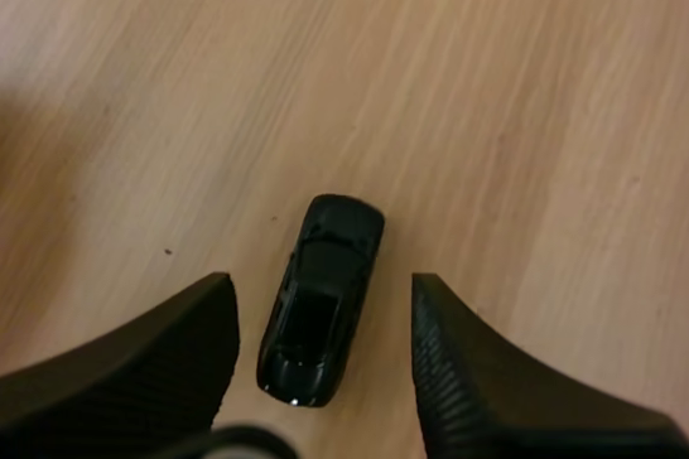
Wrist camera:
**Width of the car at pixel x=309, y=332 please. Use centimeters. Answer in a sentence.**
To grasp the car at pixel x=309, y=332, the gripper must open about 2.7 centimeters.

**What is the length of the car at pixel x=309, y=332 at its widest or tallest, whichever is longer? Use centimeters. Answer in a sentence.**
The span of the car at pixel x=309, y=332 along its longest direction is 6.7 centimeters.

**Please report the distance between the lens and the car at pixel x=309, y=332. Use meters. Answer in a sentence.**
The car at pixel x=309, y=332 has a depth from the camera of 0.149 meters.

